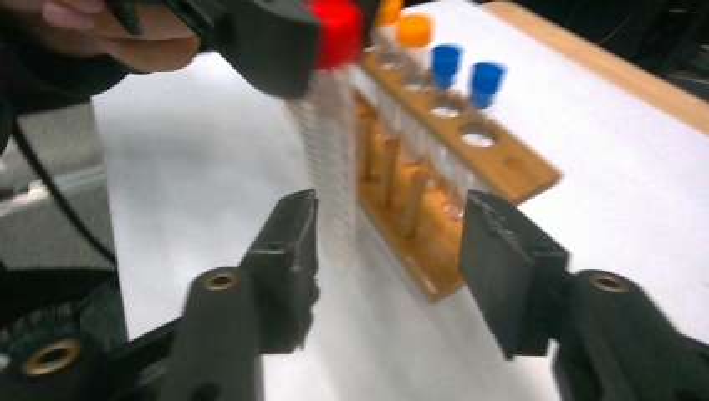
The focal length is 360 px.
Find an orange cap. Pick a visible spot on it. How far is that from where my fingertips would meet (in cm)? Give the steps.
Where the fingertips would meet: pixel (382, 221), depth: about 11.2 cm
Orange cap: pixel (415, 25), depth: about 20.3 cm
Ahead = object depth - fingertip depth = 20.3 - 11.2 = 9.1 cm
Right of the fingertips: about 2.6 cm
Down from the fingertips: about -10.4 cm
Total distance = sqrt(ahead^2 + right^2 + down^2) = sqrt(9.1^2 + 2.6^2 + (-10.4)^2) = 14.1 cm
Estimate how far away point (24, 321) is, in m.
0.276
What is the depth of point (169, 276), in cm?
24.0
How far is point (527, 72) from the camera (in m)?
0.407
